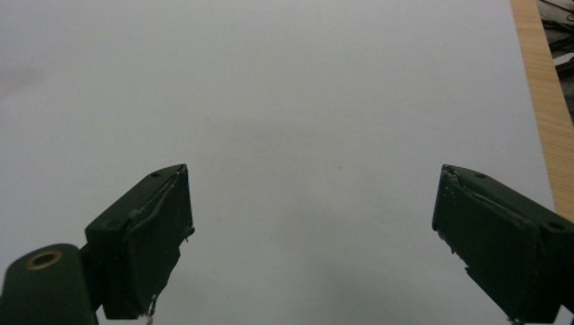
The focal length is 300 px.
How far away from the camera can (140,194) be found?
7.5cm

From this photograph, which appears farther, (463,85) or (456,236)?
(463,85)

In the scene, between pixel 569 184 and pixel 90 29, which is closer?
pixel 569 184

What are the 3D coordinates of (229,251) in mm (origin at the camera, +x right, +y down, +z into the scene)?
(-28, 44, 147)

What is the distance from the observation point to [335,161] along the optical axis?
178 mm

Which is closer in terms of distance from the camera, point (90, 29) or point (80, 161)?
point (80, 161)

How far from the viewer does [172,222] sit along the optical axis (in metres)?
0.08

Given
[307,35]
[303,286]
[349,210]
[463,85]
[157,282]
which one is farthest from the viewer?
[307,35]

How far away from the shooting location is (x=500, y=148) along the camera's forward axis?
184mm

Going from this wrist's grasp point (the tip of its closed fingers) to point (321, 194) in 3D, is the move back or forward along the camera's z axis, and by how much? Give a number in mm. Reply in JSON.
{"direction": "forward", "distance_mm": 53}

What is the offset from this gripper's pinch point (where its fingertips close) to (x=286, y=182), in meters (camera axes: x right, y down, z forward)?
(-0.009, 0.005, 0.057)

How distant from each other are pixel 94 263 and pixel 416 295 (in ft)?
0.44

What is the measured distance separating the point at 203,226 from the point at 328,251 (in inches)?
2.58

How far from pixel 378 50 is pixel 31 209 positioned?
0.834 feet

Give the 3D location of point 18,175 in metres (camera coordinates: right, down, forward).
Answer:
(-0.156, 0.008, 0.170)

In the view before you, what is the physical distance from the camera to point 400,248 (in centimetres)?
14.9

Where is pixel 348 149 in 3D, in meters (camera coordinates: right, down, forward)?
(0.039, -0.008, 0.183)

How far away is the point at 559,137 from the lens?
21.3 cm

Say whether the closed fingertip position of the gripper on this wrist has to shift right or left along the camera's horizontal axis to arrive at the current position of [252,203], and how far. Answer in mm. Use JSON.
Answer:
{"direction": "left", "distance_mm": 27}

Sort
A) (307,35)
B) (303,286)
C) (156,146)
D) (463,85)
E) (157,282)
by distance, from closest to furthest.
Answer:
(157,282), (303,286), (156,146), (463,85), (307,35)

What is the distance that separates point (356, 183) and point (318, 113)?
5.7 cm

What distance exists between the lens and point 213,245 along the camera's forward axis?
148 millimetres

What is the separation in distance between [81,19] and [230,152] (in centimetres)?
21.0

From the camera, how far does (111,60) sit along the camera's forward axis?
22.9 centimetres

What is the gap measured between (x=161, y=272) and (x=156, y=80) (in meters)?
0.18

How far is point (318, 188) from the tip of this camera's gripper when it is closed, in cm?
5.7

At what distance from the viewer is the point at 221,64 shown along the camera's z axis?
0.743 ft
